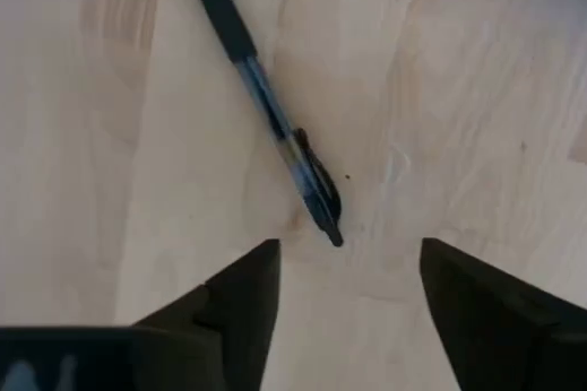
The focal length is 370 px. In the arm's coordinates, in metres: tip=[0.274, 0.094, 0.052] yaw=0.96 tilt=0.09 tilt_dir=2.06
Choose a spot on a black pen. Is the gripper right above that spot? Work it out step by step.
Black pen: at (314, 183)
Going straight down, the gripper lands at: (334, 198)
Error right in the picture ~ -0.008 m
Error up in the picture ~ 0.006 m
Picture right, in the arm's axes = (cos(yaw), sin(yaw)) = (cos(0.96), sin(0.96)) = (0.574, 0.819)
Picture up, in the arm's axes = (-sin(yaw), cos(yaw)) = (-0.819, 0.574)
Move = error right * picture right + error up * picture up = -0.008 * (0.574, 0.819) + 0.006 * (-0.819, 0.574) = (-0.010, -0.003) m
New position = tip + move = (0.274, 0.094) + (-0.010, -0.003) = (0.264, 0.091) m
Length of the move = sqrt((-0.010)**2 + (-0.003)**2) = 0.010 m
Lined up (within 0.02 m)? 0.010 < 0.02, so yes
